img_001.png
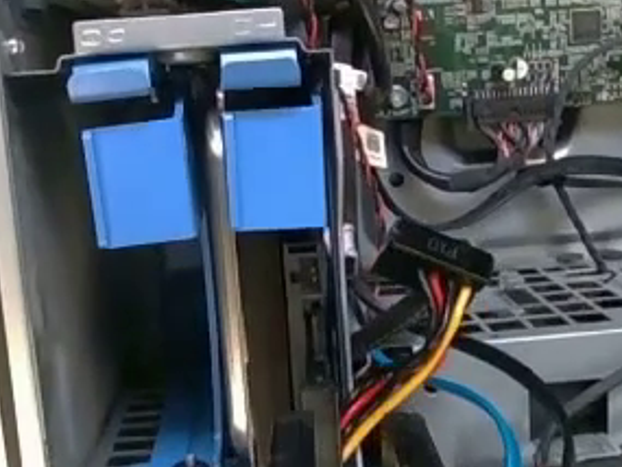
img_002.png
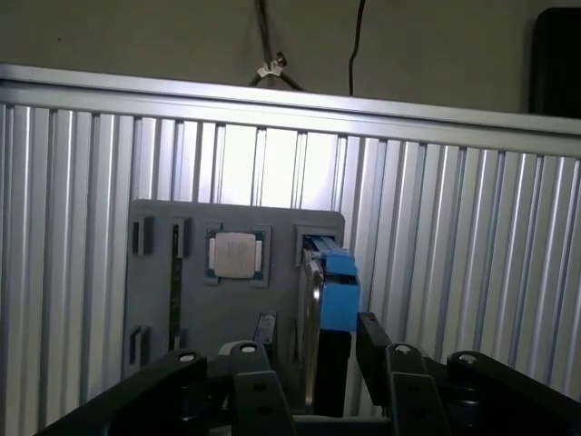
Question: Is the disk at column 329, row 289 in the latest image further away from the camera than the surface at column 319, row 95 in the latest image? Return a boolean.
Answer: false

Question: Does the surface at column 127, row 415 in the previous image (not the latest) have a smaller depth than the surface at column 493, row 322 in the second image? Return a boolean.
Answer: true

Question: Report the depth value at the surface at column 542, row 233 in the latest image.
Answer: around 14.3 inches

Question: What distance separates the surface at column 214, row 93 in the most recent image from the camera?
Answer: around 13.4 inches

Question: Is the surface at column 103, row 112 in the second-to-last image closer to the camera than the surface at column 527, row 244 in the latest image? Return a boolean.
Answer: true

